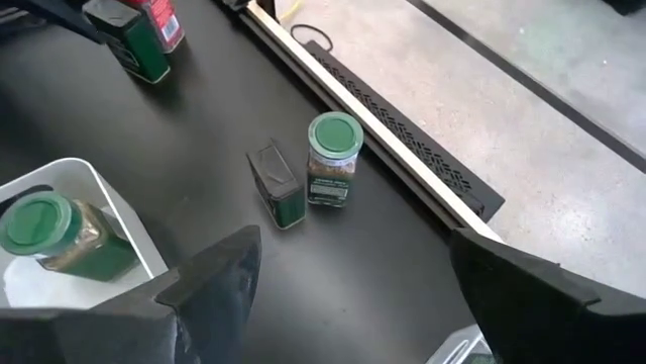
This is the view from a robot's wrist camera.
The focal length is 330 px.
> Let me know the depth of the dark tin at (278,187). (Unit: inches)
10.5 in.
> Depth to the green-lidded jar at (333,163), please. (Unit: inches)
10.3 in.
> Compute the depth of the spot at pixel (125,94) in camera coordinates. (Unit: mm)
403 mm.
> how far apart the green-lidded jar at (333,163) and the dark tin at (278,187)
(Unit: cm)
4.9 cm.
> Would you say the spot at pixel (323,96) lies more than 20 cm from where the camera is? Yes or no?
Yes.
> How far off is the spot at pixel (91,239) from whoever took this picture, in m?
0.239 m.
